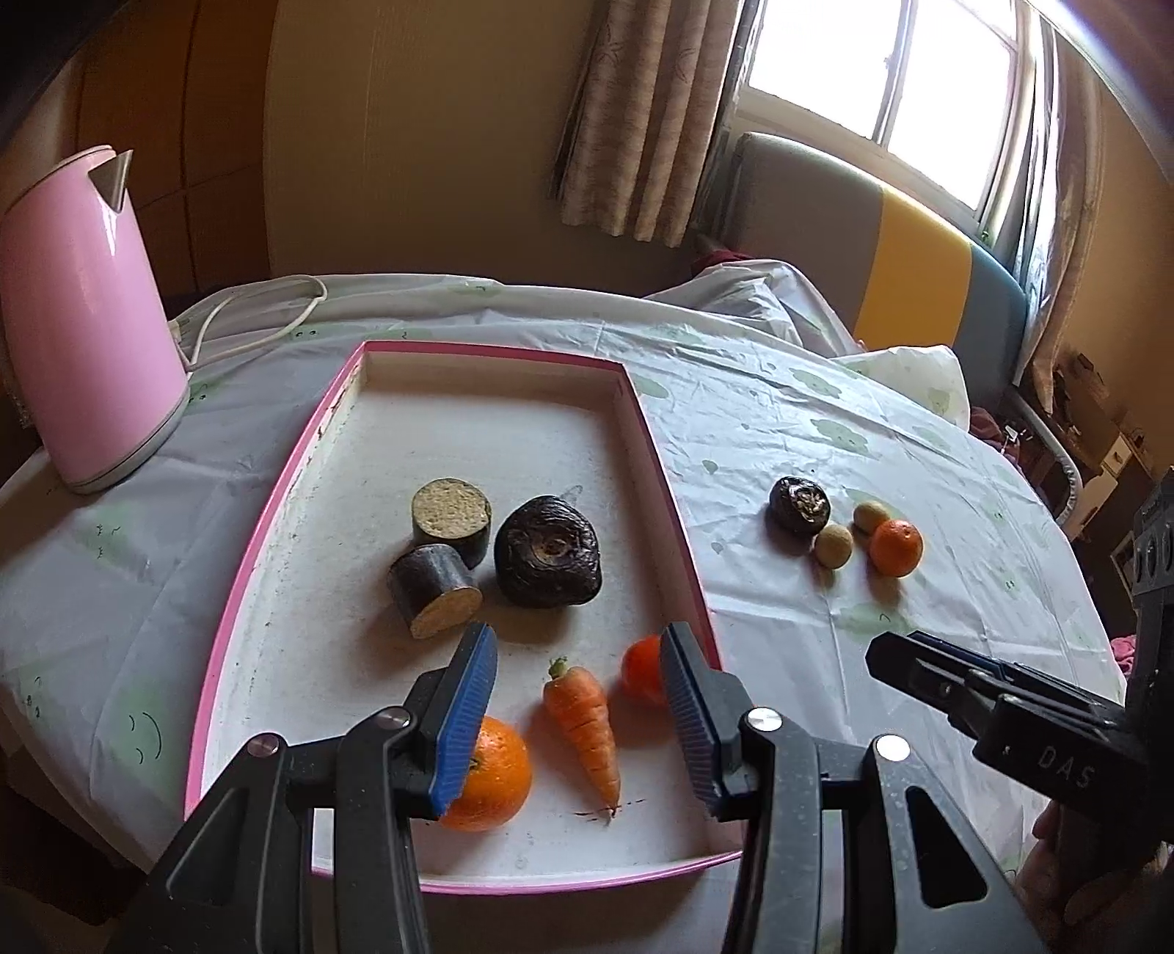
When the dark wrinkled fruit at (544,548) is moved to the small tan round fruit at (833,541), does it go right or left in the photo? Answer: right
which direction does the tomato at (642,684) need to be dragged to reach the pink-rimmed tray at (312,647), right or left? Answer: left
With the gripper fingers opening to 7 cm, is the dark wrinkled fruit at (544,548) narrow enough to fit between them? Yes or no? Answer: yes
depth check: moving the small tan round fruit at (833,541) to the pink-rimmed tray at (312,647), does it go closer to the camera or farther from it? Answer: closer
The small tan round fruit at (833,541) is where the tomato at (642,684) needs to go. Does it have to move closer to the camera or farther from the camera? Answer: farther
